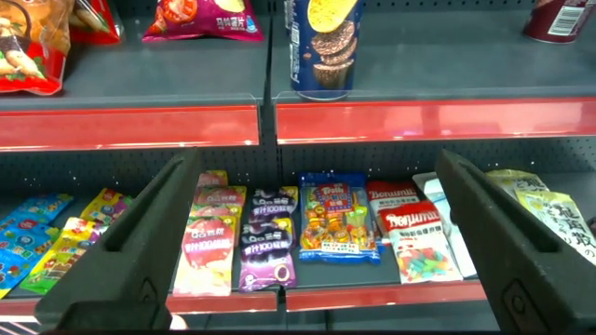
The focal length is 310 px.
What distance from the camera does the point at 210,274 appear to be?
59.0 cm

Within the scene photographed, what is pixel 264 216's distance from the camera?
0.69 metres

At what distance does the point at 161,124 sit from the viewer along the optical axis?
0.985 feet

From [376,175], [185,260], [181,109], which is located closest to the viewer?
[181,109]

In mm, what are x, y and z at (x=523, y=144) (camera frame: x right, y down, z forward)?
(580, -68, 780)

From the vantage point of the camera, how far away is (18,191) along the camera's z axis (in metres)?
0.84

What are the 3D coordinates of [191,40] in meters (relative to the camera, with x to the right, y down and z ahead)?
(-0.151, -0.186, 0.434)

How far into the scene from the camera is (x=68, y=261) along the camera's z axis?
0.66 meters

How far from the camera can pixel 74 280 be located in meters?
0.07

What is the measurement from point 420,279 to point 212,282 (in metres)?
0.40

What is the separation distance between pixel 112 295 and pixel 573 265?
0.11 metres

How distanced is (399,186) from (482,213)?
0.66 metres

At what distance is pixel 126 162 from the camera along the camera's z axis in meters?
0.79

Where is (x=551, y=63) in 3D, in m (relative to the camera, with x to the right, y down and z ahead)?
(0.303, -0.128, 0.363)

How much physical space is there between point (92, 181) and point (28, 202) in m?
0.17

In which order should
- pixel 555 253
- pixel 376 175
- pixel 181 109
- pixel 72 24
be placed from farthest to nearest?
pixel 376 175 > pixel 72 24 > pixel 181 109 > pixel 555 253

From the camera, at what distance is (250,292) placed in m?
0.58

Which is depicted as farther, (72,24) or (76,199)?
(76,199)

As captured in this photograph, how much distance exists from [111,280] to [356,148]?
2.321 ft

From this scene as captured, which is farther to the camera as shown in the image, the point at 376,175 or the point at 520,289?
the point at 376,175

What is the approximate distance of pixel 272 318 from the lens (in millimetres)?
671

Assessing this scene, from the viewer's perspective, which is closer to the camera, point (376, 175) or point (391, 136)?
point (391, 136)

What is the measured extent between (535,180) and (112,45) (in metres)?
0.94
